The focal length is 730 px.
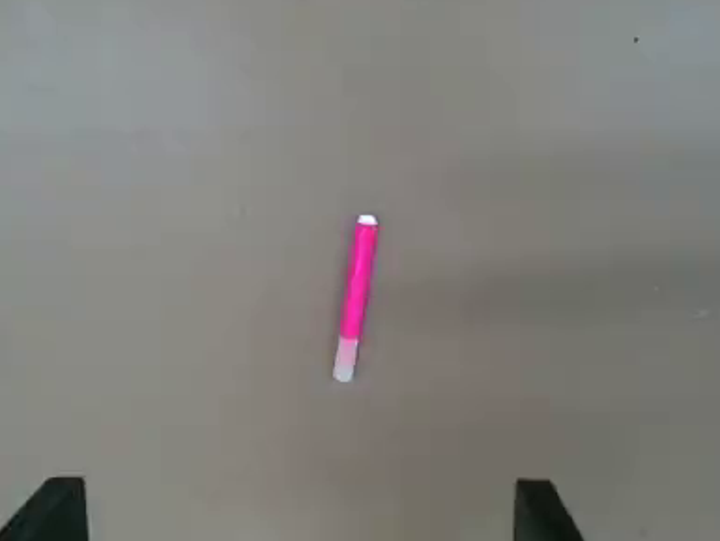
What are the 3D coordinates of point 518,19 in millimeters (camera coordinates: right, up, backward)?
(118, 187, -537)

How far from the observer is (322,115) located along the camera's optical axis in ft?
1.787

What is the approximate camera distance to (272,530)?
609 mm

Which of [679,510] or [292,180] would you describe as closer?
[292,180]

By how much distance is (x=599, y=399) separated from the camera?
1.965 ft

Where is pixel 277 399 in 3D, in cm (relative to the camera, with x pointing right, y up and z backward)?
(-6.7, -10.4, -58.7)

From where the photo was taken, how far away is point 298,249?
0.563 m

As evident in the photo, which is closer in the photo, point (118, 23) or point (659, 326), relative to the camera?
point (118, 23)

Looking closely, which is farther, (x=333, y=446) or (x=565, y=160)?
(x=333, y=446)

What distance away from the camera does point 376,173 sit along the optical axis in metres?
0.555

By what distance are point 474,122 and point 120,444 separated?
0.381 meters

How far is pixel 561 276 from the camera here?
577 millimetres

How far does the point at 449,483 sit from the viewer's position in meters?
0.608

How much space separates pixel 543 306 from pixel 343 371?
16.7cm

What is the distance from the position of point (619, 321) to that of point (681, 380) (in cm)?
7.5

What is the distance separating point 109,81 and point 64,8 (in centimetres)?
6.1

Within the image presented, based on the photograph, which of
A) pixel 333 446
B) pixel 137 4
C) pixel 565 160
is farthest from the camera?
pixel 333 446

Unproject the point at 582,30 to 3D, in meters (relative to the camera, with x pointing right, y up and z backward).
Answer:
(0.166, 0.179, -0.541)

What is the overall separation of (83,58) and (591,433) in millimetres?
498

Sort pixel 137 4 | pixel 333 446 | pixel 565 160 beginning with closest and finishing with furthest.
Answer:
pixel 137 4 → pixel 565 160 → pixel 333 446

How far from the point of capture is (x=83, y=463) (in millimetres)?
591

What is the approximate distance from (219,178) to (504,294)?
9.42 inches

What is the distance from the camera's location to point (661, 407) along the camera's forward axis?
60.3cm
